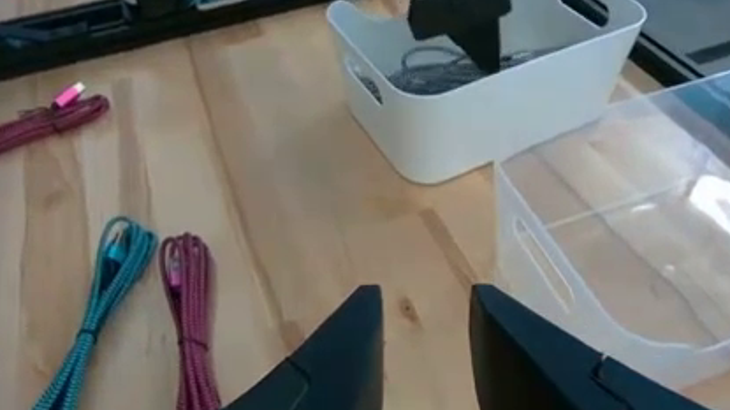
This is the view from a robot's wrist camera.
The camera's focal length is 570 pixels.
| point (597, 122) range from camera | 42.6 cm. |
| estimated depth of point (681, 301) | 31.8 cm. |
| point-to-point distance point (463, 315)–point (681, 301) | 12.5 cm. |
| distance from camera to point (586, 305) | 24.2 cm. |
